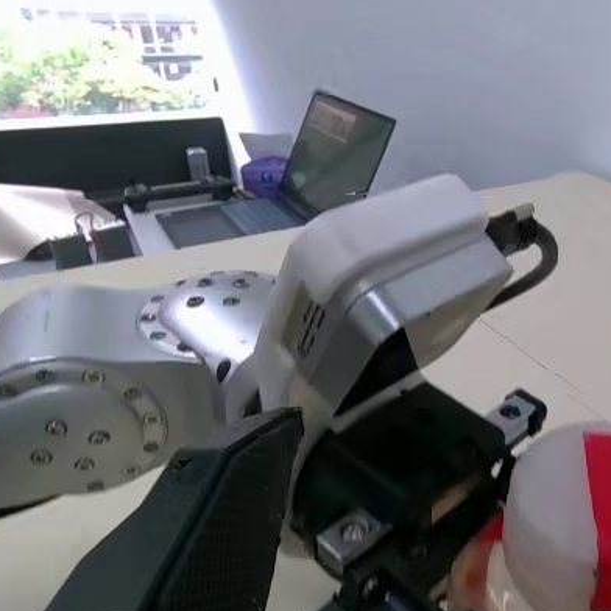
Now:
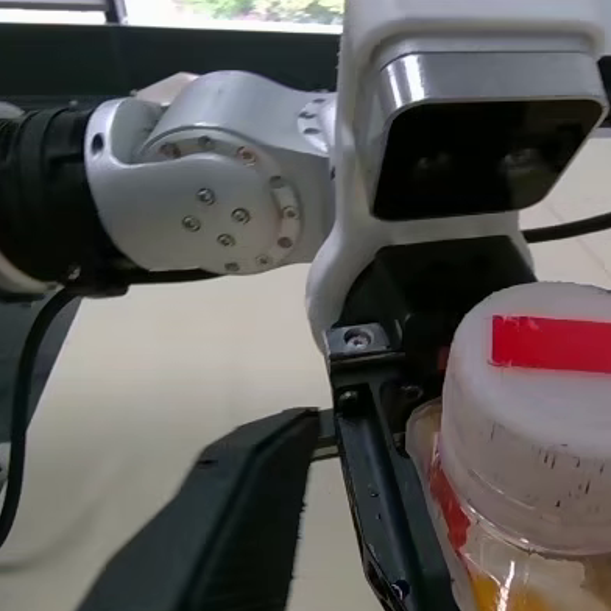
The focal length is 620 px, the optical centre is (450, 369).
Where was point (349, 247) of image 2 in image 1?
hidden
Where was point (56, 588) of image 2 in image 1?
out of view
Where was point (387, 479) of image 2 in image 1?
on the gripper
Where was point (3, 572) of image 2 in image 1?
out of view
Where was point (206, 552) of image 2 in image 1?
on the gripper
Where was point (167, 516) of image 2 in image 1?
on the gripper
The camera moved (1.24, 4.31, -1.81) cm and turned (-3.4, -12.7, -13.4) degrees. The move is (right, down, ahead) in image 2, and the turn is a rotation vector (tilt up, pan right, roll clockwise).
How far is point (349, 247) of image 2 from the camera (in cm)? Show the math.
In image 1: hidden, so can't triangulate
Depth ≈ 15.5 cm
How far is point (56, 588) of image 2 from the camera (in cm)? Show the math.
In image 1: out of view, so can't triangulate
Depth ≈ 25.3 cm
